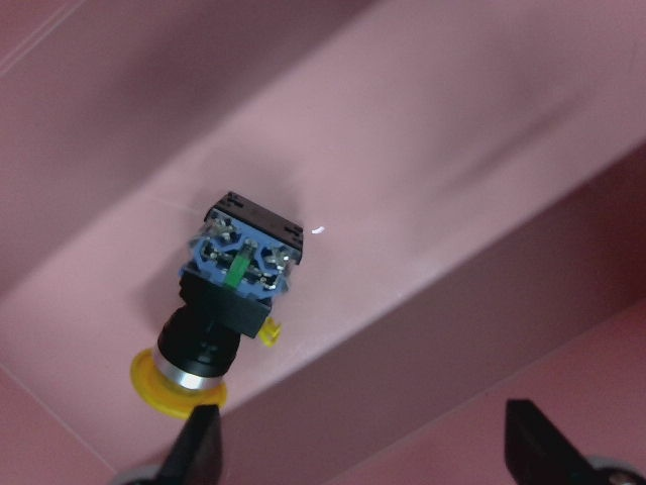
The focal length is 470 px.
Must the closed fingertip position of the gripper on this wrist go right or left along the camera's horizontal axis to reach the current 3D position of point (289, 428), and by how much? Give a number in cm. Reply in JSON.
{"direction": "left", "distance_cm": 2.8}

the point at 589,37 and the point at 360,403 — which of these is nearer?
the point at 589,37

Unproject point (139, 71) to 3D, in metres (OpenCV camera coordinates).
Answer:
(-0.065, -0.061, 0.165)

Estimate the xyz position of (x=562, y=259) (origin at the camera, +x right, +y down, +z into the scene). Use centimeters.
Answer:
(9.6, 0.6, 18.9)

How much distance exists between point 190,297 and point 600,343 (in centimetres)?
16.4

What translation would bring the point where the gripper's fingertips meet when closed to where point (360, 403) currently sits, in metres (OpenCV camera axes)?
(0.004, 0.013, 0.048)

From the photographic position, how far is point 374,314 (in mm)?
195

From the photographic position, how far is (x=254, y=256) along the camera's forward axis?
6.16 inches

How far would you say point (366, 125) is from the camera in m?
0.17

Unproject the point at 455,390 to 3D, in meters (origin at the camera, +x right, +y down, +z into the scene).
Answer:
(0.058, 0.065, 0.207)

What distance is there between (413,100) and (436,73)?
1.2 cm

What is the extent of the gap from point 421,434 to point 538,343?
0.07 m

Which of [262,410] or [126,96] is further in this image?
[262,410]

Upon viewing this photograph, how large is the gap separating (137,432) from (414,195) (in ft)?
0.53

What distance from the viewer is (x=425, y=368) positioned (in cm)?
20.3

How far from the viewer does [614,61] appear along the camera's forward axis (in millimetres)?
167

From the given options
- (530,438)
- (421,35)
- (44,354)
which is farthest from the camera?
(44,354)

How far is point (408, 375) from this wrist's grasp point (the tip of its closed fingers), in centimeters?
5.0

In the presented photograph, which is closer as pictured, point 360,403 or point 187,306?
point 187,306

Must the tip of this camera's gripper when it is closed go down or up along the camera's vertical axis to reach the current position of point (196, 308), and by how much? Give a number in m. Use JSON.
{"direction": "up", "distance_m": 0.035}

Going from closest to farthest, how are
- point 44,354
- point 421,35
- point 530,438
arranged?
1. point 530,438
2. point 421,35
3. point 44,354

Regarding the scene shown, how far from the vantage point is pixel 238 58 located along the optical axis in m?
0.17

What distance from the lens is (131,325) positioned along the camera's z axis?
195 mm

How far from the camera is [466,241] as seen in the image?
0.612 ft

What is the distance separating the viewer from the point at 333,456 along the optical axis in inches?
8.54

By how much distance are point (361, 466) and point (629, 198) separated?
162 millimetres

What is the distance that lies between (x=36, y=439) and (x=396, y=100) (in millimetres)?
202
